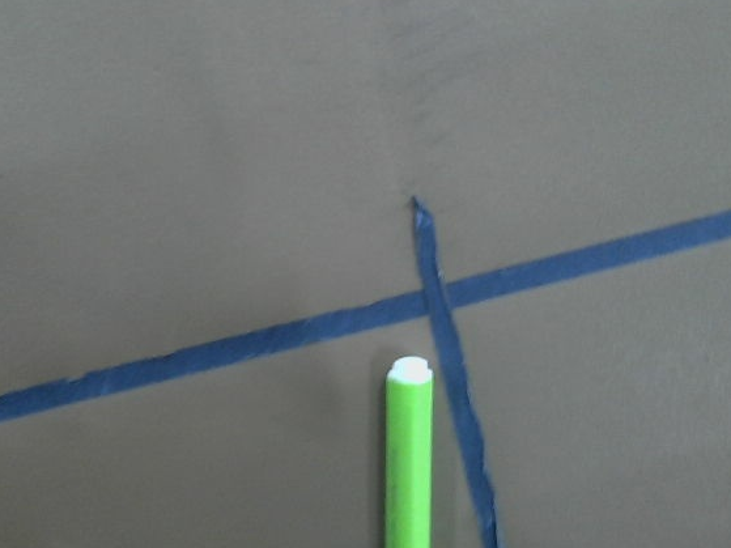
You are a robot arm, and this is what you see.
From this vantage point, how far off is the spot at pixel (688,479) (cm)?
23.1

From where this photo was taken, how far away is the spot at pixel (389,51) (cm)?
22.0

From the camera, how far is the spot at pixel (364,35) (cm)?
21.9

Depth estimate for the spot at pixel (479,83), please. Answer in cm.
22.1

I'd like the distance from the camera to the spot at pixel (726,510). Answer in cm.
23.2

